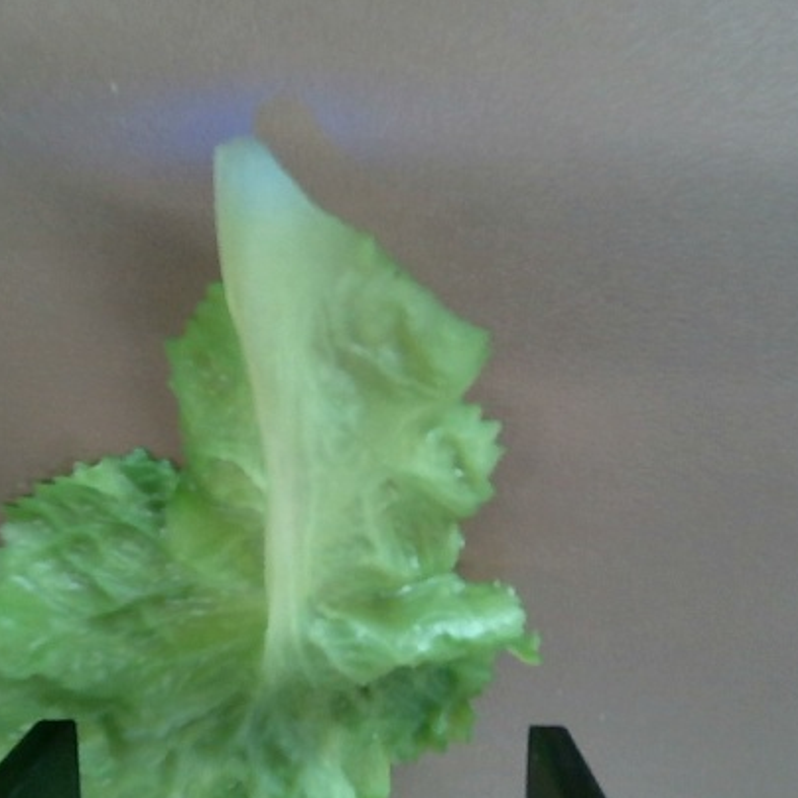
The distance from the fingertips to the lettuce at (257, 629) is 4 centimetres.
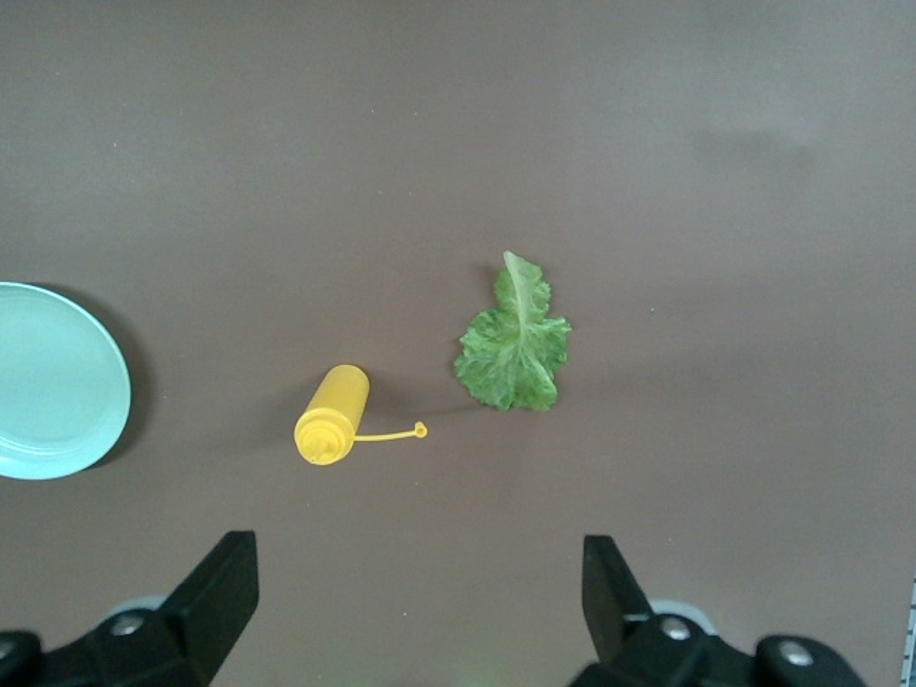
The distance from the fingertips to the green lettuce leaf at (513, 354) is 41 centimetres.
